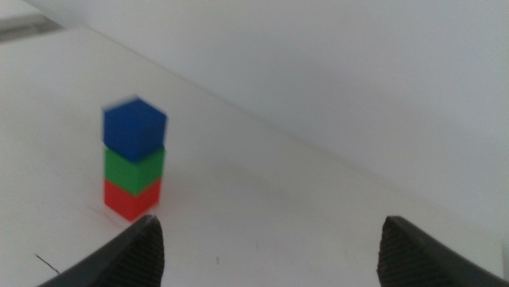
1. Edge to edge, how wide is the blue cube located at (135, 122) (m)? Digits only.
0.079
2. Report the depth value at the green cube located at (133, 175). Measure in m. Digits only.
0.426
